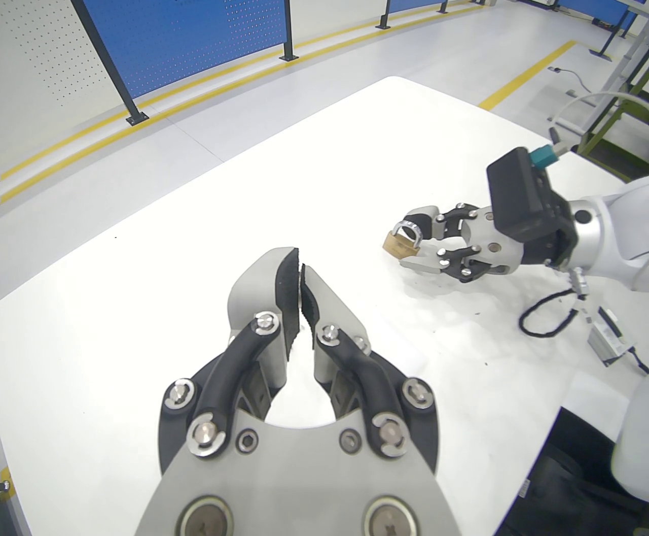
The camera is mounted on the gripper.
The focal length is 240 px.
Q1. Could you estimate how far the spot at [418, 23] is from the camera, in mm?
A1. about 2638 millimetres

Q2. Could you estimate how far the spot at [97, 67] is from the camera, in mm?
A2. about 1338 millimetres

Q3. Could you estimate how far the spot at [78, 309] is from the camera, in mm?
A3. about 310 millimetres

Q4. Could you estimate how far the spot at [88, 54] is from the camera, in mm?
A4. about 1266 millimetres

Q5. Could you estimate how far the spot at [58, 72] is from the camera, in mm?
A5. about 1219 millimetres

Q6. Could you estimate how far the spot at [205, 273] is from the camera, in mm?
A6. about 334 millimetres

